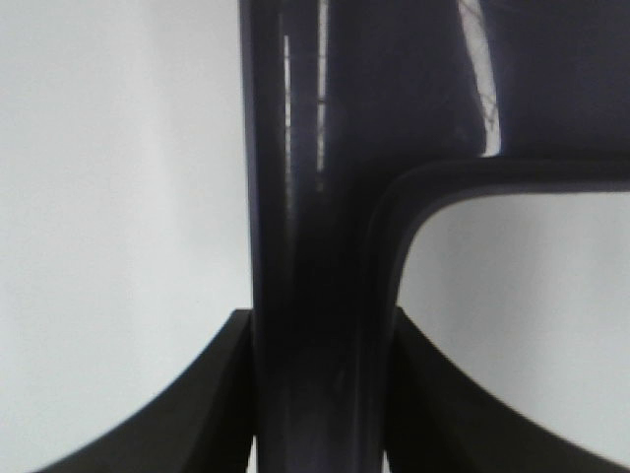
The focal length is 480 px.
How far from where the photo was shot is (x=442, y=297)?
0.208 metres

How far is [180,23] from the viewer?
0.604 feet

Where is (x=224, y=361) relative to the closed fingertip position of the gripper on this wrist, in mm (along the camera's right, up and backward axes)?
(-16, 5, 30)

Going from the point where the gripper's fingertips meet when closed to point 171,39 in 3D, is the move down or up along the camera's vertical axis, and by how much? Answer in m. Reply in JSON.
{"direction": "up", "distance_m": 0.098}

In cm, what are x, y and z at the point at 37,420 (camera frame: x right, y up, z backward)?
(-14.1, -10.5, -25.1)

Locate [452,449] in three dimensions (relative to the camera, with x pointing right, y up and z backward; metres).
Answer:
(0.020, -0.033, -0.069)

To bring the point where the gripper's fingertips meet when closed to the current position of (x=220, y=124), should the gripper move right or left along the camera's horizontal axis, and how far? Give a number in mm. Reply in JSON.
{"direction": "left", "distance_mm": 37}

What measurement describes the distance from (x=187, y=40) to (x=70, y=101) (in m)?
0.055

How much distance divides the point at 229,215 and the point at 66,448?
0.160m

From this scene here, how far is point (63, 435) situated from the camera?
25.2cm

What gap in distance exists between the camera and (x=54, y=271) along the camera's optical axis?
0.223m

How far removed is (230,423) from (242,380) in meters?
0.012

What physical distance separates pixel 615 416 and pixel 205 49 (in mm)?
234

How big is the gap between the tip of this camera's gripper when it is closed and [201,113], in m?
0.112

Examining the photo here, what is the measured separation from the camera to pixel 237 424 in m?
0.093

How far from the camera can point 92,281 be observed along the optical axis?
222mm

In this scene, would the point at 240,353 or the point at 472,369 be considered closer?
the point at 240,353

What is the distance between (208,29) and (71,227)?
10.5cm

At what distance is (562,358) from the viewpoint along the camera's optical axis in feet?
0.691

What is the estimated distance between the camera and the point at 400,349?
0.099 meters

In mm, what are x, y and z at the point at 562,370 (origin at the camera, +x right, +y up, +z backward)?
(108, -67, -213)

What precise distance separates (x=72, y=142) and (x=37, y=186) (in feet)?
0.088

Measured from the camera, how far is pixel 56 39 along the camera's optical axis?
0.625 feet
